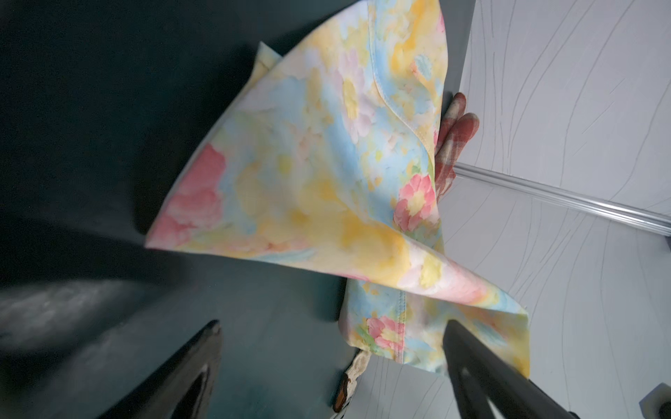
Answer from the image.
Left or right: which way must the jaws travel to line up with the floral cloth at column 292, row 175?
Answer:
left
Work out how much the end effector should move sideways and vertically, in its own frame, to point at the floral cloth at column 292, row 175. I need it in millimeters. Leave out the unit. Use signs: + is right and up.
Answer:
(-17, 51)
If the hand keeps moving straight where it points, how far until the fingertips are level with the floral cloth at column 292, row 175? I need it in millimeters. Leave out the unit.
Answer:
38
